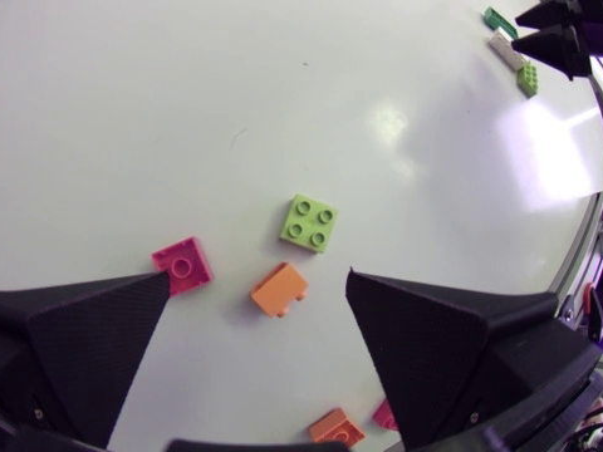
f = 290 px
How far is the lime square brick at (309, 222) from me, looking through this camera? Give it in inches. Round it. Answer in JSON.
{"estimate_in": 7}

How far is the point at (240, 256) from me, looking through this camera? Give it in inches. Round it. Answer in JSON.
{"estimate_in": 8}

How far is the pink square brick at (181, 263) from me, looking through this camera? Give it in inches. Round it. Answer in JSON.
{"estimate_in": 7}

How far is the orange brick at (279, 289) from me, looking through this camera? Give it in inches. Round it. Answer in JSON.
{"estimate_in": 7}

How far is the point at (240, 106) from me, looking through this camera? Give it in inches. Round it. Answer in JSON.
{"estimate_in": 8}

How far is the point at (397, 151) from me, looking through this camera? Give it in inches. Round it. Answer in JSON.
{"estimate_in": 9}

